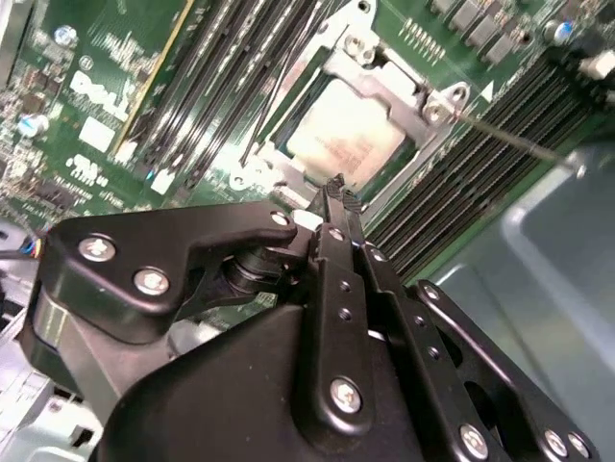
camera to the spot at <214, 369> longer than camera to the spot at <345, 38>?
no
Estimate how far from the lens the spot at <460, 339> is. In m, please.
The spot at <460, 339> sits about 0.106 meters away.
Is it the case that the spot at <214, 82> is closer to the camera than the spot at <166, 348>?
no
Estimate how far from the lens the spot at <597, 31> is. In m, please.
The camera is 0.155 meters from the spot at <597, 31>.
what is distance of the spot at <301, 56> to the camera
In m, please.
Maybe 0.160 meters.
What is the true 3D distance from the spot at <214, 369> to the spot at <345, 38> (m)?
Just about 0.139 meters.
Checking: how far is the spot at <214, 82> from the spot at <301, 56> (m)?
Best guess: 0.039 meters.
